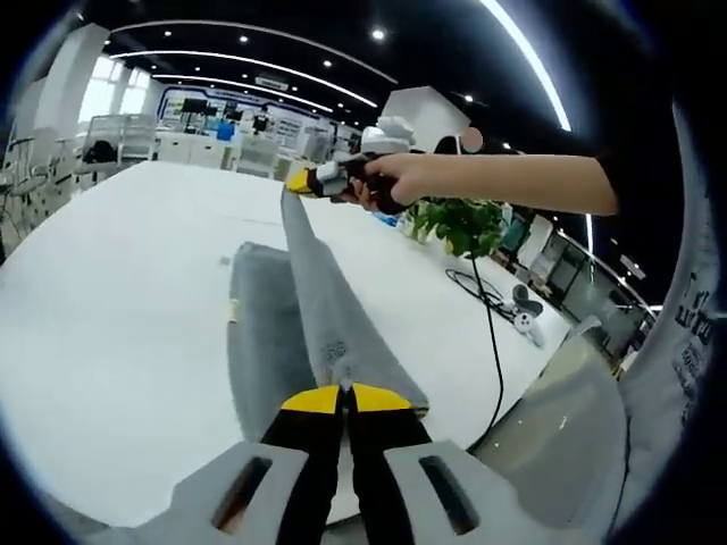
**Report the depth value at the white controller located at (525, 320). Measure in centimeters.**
59.9 centimeters

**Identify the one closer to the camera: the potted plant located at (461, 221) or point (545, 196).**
point (545, 196)

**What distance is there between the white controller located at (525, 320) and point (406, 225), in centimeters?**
60.8 centimeters

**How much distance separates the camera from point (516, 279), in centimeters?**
144.4 centimeters

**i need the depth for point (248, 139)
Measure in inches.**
89.2 inches

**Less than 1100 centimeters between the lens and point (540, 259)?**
yes

